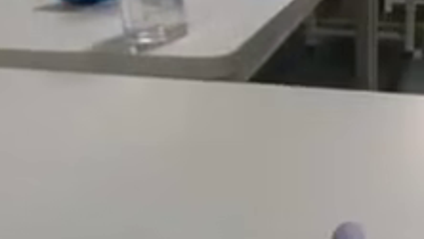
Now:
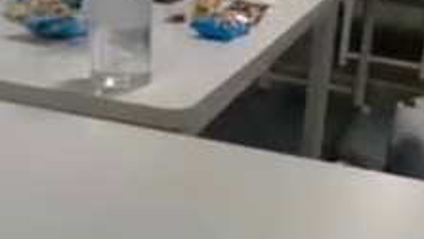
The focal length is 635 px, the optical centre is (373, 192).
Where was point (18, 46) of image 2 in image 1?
[49, 16]
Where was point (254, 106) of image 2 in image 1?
[304, 64]
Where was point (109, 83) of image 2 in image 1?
[144, 39]
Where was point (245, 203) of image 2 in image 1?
[302, 146]
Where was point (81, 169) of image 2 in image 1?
[119, 129]
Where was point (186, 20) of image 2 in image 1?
out of view
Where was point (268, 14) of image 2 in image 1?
out of view
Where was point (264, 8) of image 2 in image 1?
out of view
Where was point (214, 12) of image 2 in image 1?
out of view
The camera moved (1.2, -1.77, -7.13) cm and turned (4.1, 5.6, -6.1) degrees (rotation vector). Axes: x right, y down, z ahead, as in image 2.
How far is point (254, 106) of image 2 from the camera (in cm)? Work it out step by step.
Match in image 1: (304, 64)
Lens distortion: small
Corrected for the turn = (304, 64) rotated by (-4.1, -5.6, 6.1) degrees = (253, 99)
Shift in y = 99 − 106 = -7 px, too small to triangulate
Depth by eye ≈ 303.3 cm
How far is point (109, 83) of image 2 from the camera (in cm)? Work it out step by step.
Match in image 1: (144, 39)
Lens distortion: small
Corrected for the turn = (144, 39) rotated by (-4.1, -5.6, 6.1) degrees = (91, 54)
Shift in y = 54 − 83 = -29 px
Pixels from centre = 54 − 192 = -138 px
Depth = (focal length × move down − pixels from centre × move ahead) / shift = (635 × (-1.77) − (-138) × (-7.13)) / (-29) = (-1123.95 − 983.94) / (-29) = -2107.89 / (-29) = 72.7 cm
